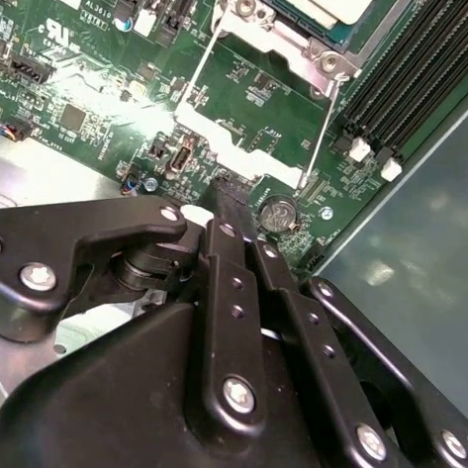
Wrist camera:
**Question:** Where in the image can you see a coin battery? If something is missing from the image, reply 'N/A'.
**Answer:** (x=277, y=214)

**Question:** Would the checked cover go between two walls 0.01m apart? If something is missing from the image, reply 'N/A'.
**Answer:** N/A

